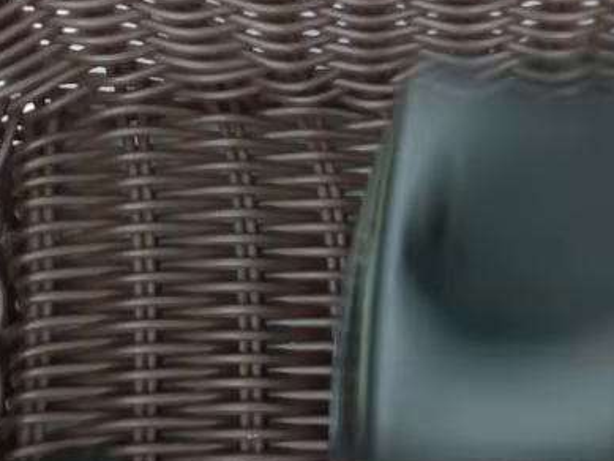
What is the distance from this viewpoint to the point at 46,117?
23.5 centimetres

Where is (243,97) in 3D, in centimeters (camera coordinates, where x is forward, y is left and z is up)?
(23.4, 1.5, 3.2)

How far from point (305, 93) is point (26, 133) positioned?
67 millimetres

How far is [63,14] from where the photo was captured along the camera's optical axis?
212 millimetres

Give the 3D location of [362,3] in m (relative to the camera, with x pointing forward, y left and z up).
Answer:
(0.205, -0.012, 0.048)

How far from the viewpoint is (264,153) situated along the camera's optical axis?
9.10 inches

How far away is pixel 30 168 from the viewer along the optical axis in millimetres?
232

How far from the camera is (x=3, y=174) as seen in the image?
0.232m

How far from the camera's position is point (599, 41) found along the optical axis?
0.713 feet

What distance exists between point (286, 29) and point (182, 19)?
0.074 feet

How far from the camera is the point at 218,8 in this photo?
0.684ft

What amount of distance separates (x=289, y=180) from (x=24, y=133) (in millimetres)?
64

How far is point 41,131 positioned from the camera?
0.235m

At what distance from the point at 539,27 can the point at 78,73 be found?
10.7cm

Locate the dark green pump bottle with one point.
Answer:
[526,296]

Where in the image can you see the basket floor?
(180, 168)
